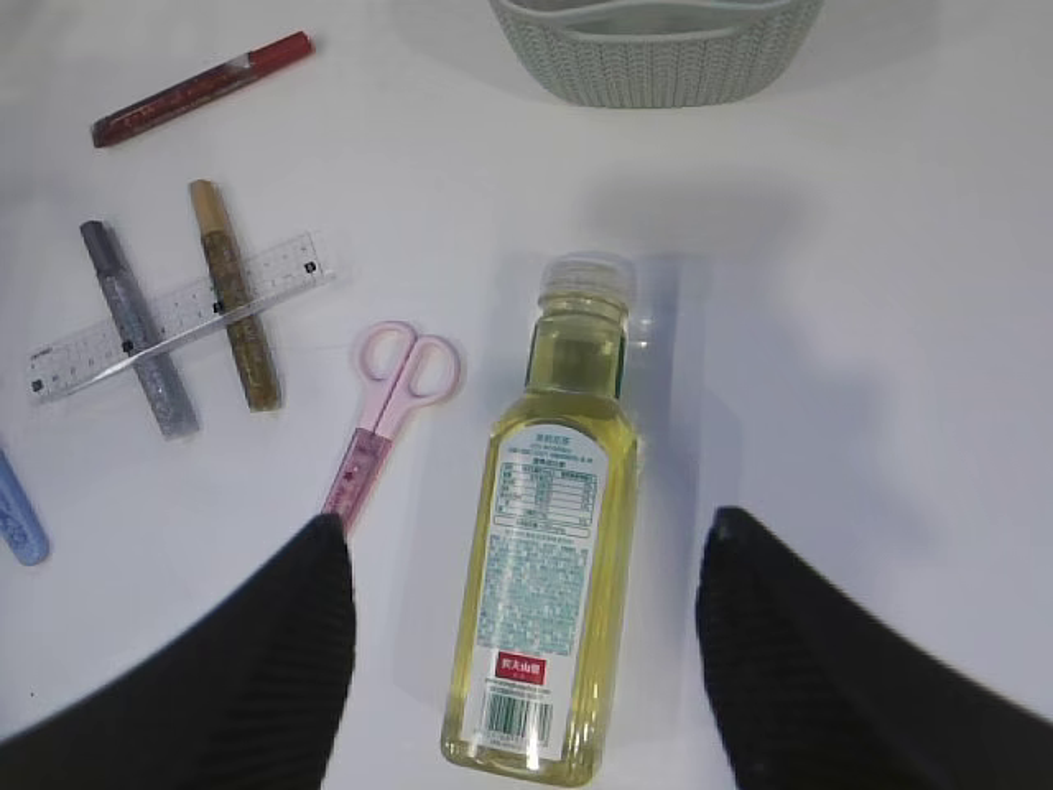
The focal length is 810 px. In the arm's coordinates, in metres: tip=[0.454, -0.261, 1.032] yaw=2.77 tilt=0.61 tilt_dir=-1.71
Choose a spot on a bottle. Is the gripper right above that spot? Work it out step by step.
Bottle: at (552, 545)
Spot straight below the gripper: (593, 514)
Offset right in the image ≈ -0.016 m
Offset up in the image ≈ -0.011 m
Image right, in the arm's axes = (cos(yaw), sin(yaw)) = (cos(2.77), sin(2.77)) = (-0.932, 0.363)
Image up, in the arm's axes = (-sin(yaw), cos(yaw)) = (-0.363, -0.932)
Move = offset right × image right + offset up × image up = -0.016 × (-0.932, 0.363) + (-0.011) × (-0.363, -0.932) = (0.019, 0.004) m
Goal = tip + move = (0.454, -0.261) + (0.019, 0.004) = (0.473, -0.257) m
Distance to move = √(0.019² + 0.004²) = 0.019 m
Lined up (within 0.02 m)? 0.019 < 0.02, so yes
